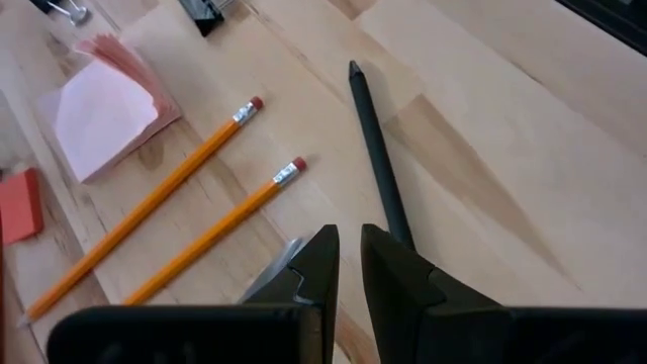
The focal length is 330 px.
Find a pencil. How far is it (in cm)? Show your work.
Position in the image: (99, 252)
Endpoints: (22, 324), (260, 99)
Span in the image = √((260 − 22)² + (324 − 99)²) = 328 px
True span ≈ 18.2 cm
Depth = focal length × true span / span in the image = 330 × 18.2 / 328 = 18.3 cm
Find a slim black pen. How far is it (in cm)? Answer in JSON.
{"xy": [380, 162], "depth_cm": 17.4}
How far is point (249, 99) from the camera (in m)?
0.202
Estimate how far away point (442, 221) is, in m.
0.165
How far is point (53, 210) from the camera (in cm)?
19.8
